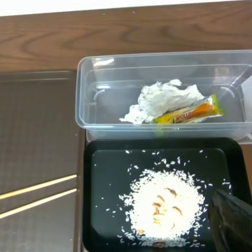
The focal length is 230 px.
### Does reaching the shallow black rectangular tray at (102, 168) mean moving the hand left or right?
right

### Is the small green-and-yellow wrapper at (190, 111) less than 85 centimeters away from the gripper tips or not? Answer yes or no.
yes

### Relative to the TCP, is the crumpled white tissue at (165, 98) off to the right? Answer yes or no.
yes

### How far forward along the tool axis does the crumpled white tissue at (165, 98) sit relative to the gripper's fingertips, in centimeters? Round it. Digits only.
35

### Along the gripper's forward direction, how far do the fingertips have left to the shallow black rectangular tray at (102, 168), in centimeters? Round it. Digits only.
29

